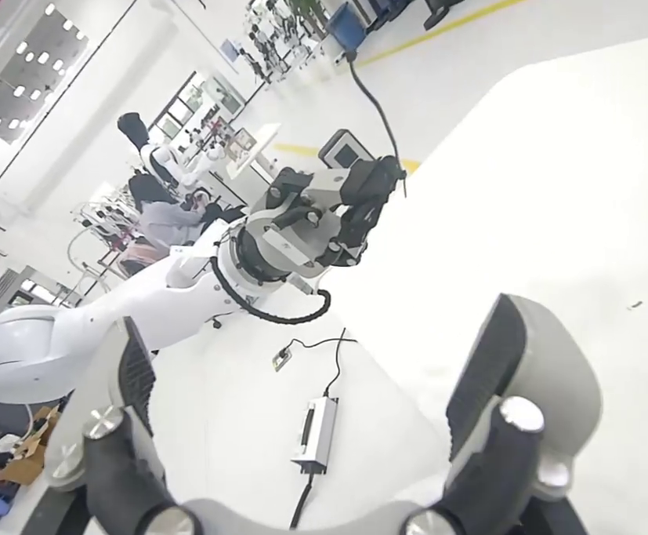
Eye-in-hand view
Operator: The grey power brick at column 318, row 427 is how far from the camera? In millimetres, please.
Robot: 1274 mm
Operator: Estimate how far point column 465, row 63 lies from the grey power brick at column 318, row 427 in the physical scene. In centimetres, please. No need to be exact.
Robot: 248 cm
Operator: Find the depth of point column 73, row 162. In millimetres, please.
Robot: 5795 mm
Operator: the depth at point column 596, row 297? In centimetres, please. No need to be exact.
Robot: 36 cm
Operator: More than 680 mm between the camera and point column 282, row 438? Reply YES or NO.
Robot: YES
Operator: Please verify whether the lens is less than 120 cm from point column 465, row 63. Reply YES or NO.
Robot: NO
